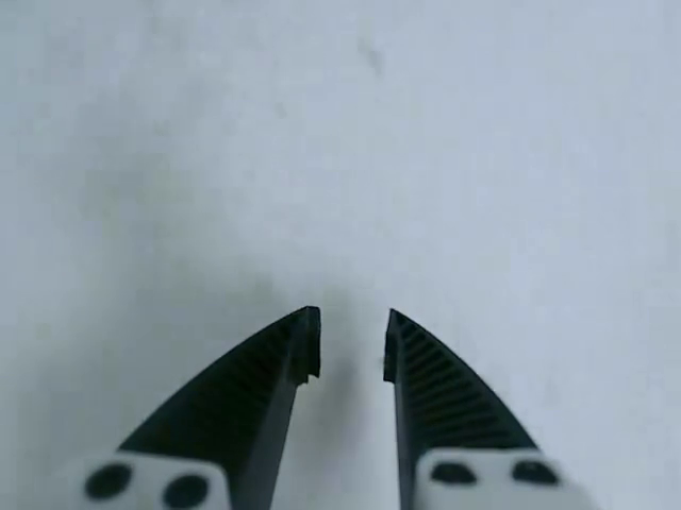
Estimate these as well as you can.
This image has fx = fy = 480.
**Question:** What is the distance between the camera and the surface at (x=79, y=377)?
**Answer:** 17.2 cm

**Question:** What is the distance between the camera and the surface at (x=103, y=327)?
**Answer:** 17.5 cm

**Question:** What is the distance between the camera and the surface at (x=593, y=410)?
**Answer:** 16.9 cm

**Question:** What is the distance between the camera and the surface at (x=85, y=256)?
**Answer:** 18.0 cm

**Question:** What is the distance between the camera and the surface at (x=321, y=27)?
**Answer:** 18.6 cm

**Question:** What is the distance between the camera and the surface at (x=511, y=81)?
**Answer:** 18.3 cm

**Question:** I want to know how far the surface at (x=108, y=176) is from the camera.
**Answer:** 18.4 cm

**Question:** How far does the surface at (x=321, y=27) sit from the surface at (x=103, y=327)?
**Answer:** 13.9 cm

